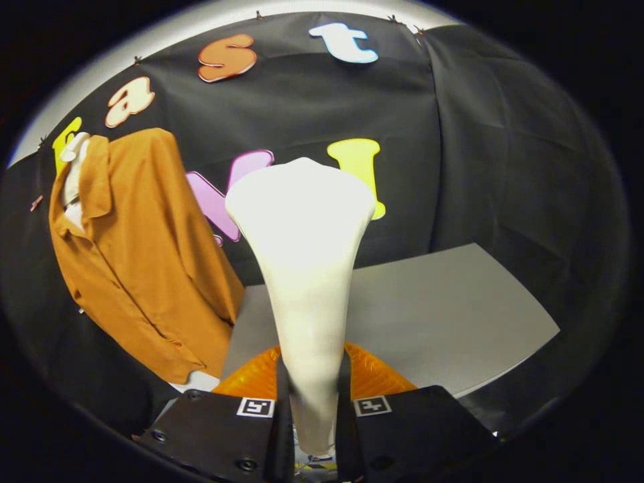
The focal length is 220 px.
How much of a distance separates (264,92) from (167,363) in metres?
0.86

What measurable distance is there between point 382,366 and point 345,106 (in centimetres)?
69.4

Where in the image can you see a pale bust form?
(74,176)

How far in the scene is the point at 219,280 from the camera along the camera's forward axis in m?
0.31

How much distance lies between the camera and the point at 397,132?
589mm

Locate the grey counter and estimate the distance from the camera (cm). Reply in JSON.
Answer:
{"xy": [437, 315], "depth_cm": 28.6}

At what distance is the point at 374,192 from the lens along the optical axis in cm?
68.9

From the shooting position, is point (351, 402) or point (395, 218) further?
point (395, 218)

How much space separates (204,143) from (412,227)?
0.78 metres

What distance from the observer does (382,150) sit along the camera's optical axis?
24.37 inches

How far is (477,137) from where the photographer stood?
0.49 metres

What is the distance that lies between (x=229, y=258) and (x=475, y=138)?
0.99m

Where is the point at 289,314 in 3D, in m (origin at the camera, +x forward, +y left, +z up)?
(0.105, 0.016, -0.042)

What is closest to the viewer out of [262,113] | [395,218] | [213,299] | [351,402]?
[351,402]

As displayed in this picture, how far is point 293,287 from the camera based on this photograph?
4.15 inches

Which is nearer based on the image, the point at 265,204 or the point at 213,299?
the point at 265,204

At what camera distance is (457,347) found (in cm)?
22.6

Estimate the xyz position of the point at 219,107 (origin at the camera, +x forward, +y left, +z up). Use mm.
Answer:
(478, 298, 460)

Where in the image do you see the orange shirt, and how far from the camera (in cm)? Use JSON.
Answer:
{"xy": [140, 261], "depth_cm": 24.7}

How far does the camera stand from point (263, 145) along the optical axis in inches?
22.40
